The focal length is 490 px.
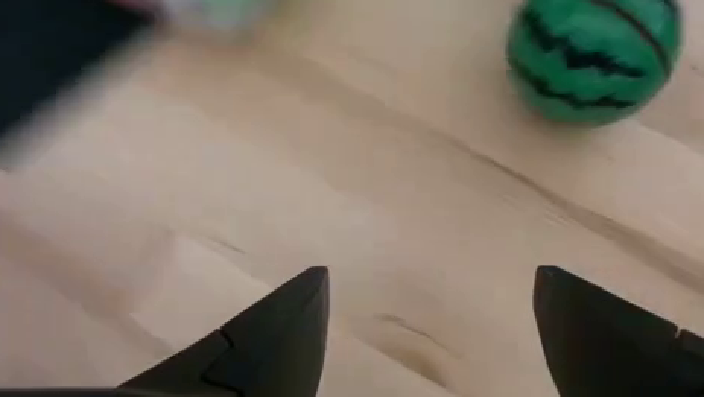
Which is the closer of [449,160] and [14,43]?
[449,160]

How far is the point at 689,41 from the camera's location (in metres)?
0.203

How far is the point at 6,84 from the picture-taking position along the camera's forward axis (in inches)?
9.01

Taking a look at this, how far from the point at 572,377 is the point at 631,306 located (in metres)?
0.017

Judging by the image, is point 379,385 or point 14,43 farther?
point 14,43

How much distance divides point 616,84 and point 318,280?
0.387ft

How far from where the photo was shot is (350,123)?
0.691 feet

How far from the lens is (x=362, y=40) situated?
8.55 inches

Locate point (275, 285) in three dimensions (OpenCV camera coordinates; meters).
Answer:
(-0.030, 0.035, 0.201)

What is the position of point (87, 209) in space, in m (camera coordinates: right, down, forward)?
(-0.110, 0.005, 0.216)

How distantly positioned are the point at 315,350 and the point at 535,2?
13.2cm

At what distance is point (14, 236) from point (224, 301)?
0.311 feet

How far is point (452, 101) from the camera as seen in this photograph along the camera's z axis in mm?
208

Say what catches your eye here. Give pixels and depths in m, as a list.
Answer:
- watermelon ball [593, 38]: 0.148 m

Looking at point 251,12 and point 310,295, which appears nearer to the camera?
point 310,295

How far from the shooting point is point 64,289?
8.29 inches

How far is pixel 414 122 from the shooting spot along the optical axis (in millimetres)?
208

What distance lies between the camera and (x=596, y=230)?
192mm
